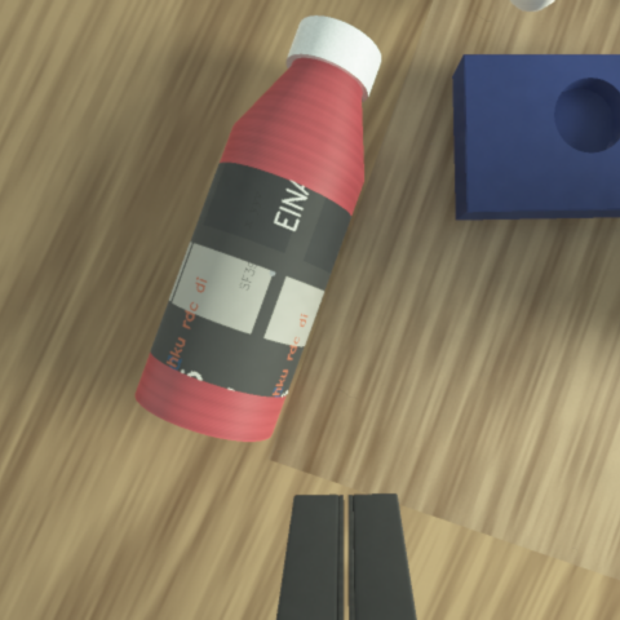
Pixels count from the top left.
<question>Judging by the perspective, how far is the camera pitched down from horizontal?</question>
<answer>Approx. 87 deg.</answer>
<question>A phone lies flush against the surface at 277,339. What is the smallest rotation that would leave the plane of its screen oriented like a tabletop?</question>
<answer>Approx. 42 deg.</answer>
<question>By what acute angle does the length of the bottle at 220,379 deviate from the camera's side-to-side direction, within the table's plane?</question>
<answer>Approx. 70 deg.</answer>
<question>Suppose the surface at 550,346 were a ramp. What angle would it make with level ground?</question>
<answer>Approx. 0 deg.</answer>
